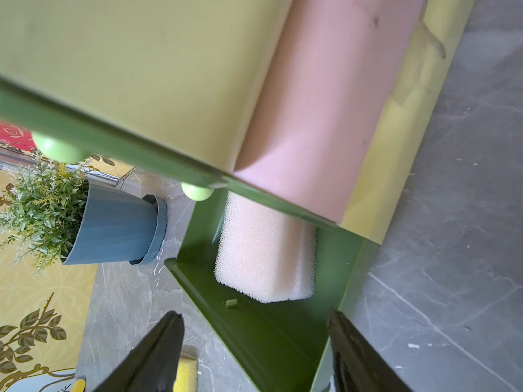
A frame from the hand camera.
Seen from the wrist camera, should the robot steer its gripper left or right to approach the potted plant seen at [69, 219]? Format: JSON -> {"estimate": "left"}
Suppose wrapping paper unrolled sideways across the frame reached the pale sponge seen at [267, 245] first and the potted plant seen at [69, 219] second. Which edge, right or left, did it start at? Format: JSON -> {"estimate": "right"}
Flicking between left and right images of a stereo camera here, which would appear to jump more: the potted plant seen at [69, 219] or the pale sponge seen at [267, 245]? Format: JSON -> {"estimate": "the pale sponge"}
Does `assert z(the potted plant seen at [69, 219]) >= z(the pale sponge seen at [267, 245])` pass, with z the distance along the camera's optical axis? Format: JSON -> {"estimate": "yes"}
